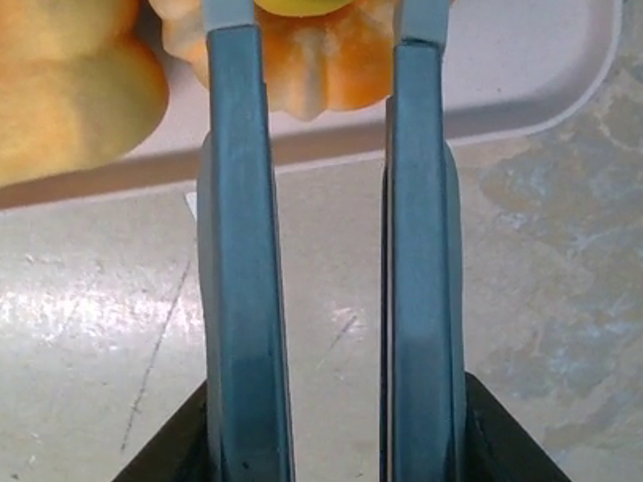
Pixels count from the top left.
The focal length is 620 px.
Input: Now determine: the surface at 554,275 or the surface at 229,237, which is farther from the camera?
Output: surface at 554,275
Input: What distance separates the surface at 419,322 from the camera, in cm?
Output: 7.8
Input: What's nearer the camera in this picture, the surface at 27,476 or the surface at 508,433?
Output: surface at 508,433
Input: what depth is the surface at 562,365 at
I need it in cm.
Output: 26.9
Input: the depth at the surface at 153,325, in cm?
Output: 23.6
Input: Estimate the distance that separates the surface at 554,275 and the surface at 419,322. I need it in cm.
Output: 19.1
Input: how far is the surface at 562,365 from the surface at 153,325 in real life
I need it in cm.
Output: 17.1
